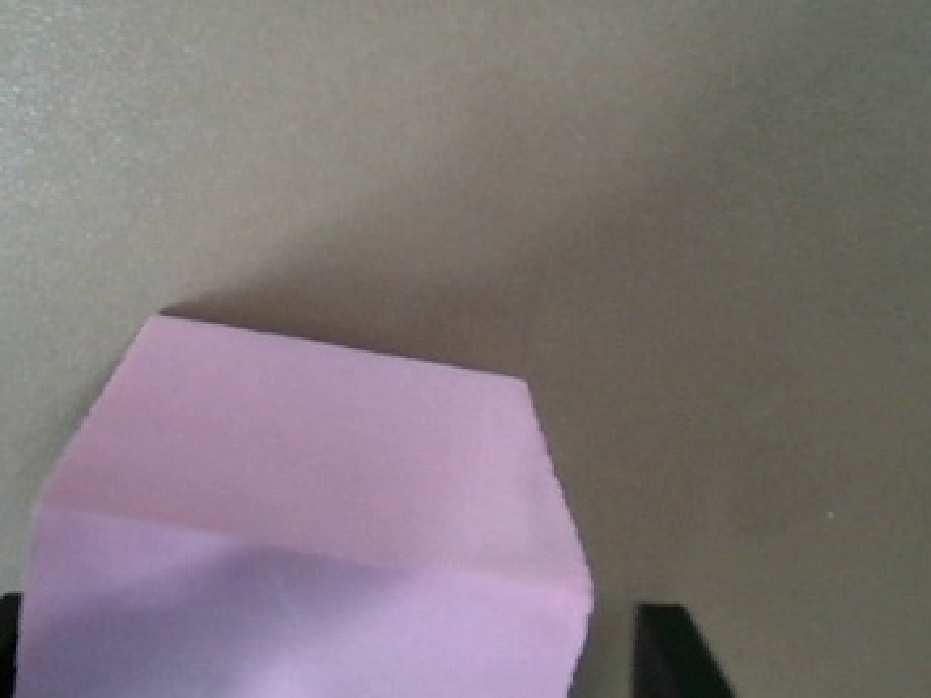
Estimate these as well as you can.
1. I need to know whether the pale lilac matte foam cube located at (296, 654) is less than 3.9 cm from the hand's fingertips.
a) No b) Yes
a
